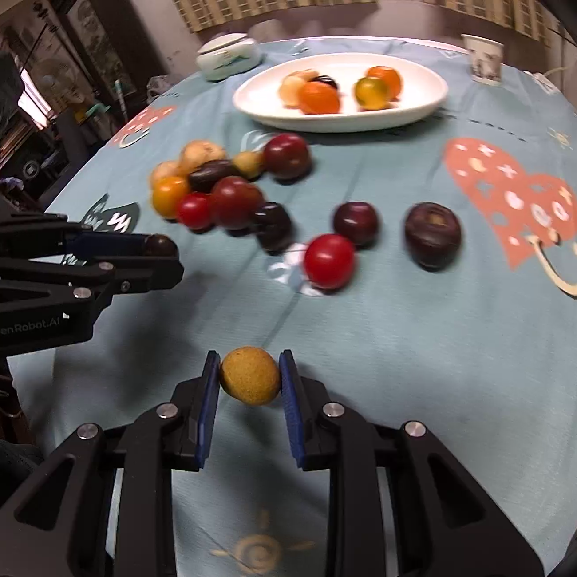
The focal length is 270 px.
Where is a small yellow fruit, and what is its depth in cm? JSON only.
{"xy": [250, 375], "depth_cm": 10.4}
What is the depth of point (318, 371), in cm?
13.4
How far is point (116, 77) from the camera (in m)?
1.153
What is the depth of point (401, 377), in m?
0.117
